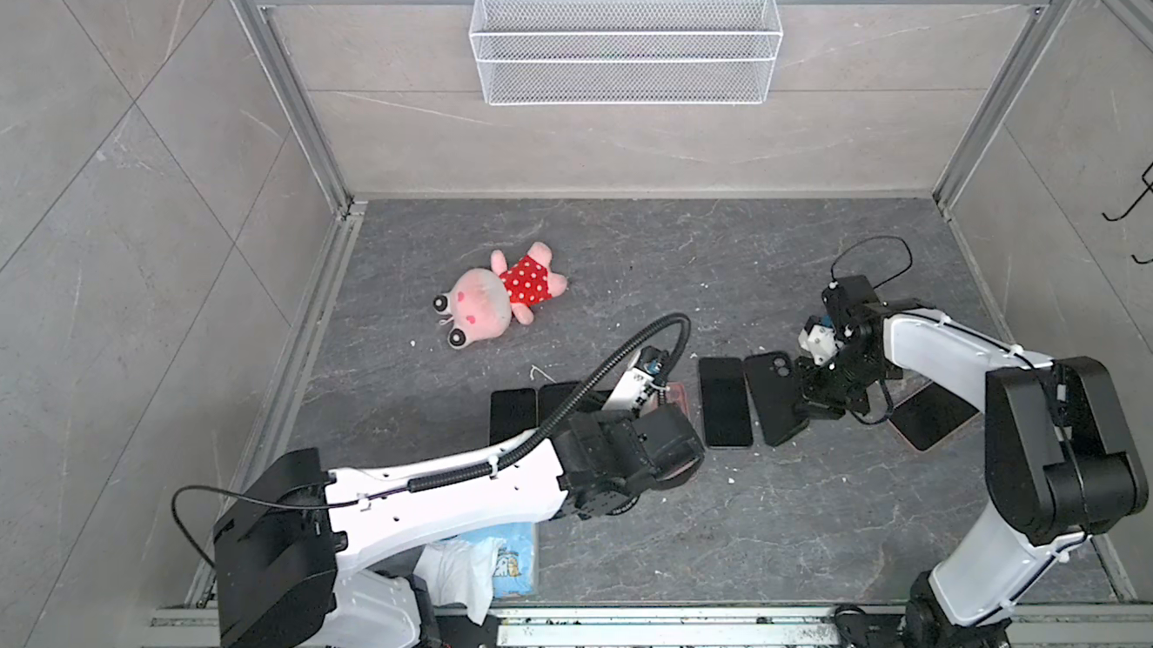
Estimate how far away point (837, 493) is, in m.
0.875
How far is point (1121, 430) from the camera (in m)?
0.494
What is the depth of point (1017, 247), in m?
1.075
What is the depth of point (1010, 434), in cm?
49.6
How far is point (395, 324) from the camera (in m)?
1.051
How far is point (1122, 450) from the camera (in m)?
0.489
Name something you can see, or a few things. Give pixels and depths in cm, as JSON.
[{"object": "white wire basket", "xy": [644, 54], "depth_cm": 102.6}]
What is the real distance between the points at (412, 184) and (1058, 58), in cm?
113.1
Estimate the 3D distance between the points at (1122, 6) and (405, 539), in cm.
103.1
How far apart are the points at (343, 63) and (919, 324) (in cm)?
93.5
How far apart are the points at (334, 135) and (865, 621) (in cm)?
112.1
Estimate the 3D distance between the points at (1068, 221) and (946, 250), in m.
0.213
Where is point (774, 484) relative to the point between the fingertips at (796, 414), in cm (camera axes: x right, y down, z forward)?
-4.6, 8.5, -5.0
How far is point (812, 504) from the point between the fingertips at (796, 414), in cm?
12.4
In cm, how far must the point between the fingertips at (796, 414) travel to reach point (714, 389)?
12.5
